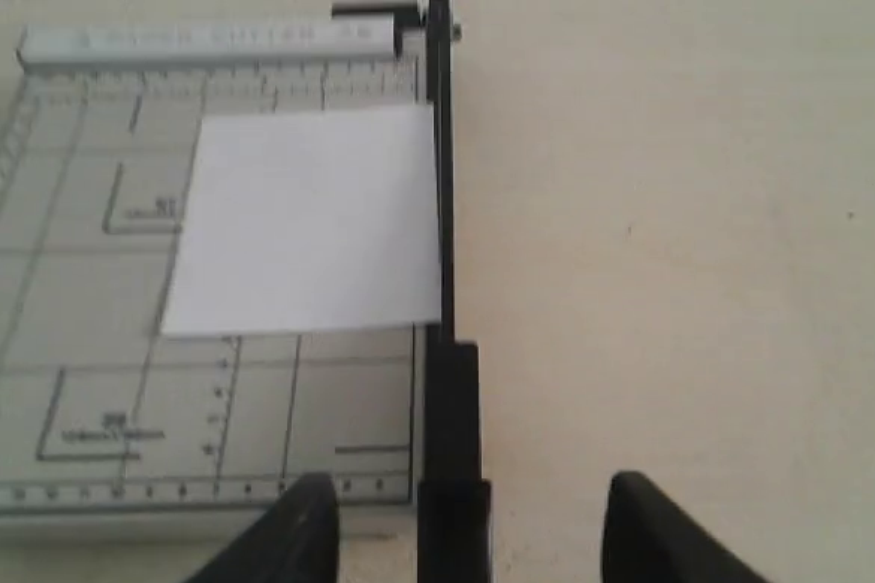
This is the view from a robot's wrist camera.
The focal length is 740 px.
In end-effector terms, how much left/right and up/down until the tool tip points at the white paper at (310, 227) in cm?
Adjust 6.0 centimetres to the left and 1.0 centimetres up.
What advance is still needed to bring the fingertips level with the white paper at (310, 227) in cm?
Approximately 17.5 centimetres.
